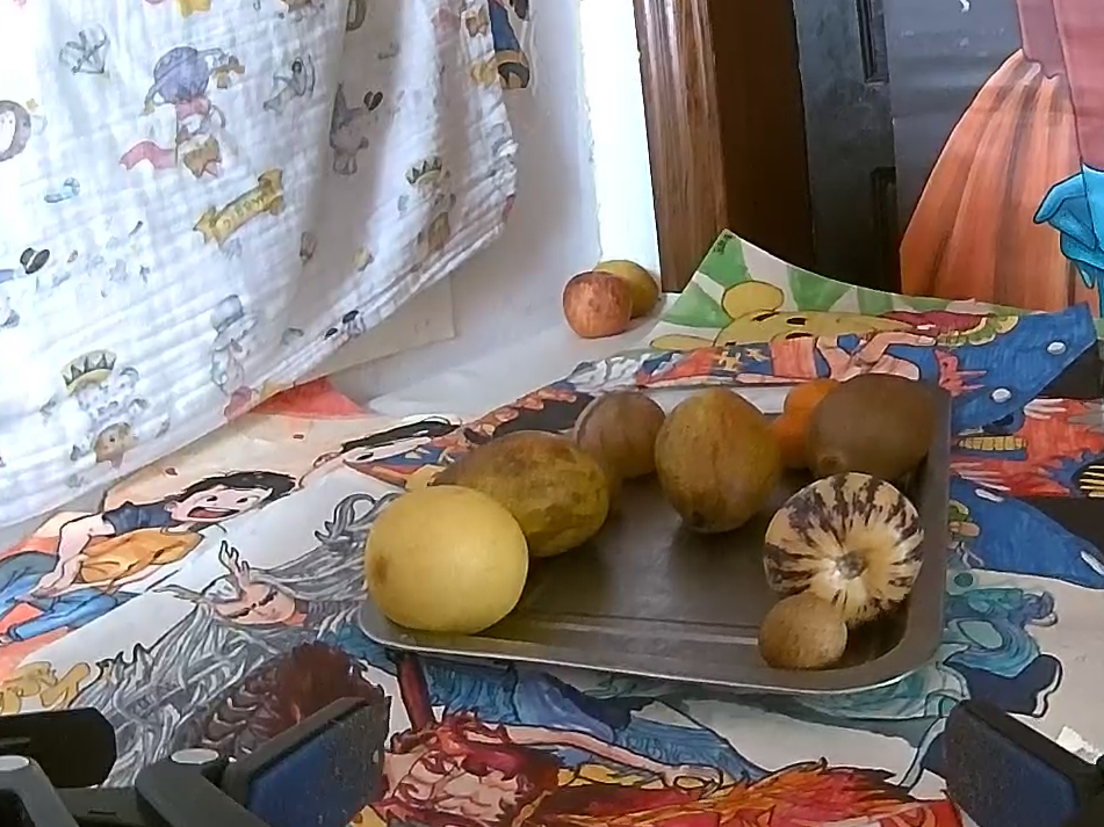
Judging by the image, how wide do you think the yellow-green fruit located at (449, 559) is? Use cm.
Approximately 5.7 centimetres.
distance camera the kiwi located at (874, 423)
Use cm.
Estimated at 36.8 centimetres.
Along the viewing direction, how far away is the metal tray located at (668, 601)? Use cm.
Close to 32.0 centimetres.
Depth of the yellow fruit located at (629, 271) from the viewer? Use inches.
Close to 31.7 inches.
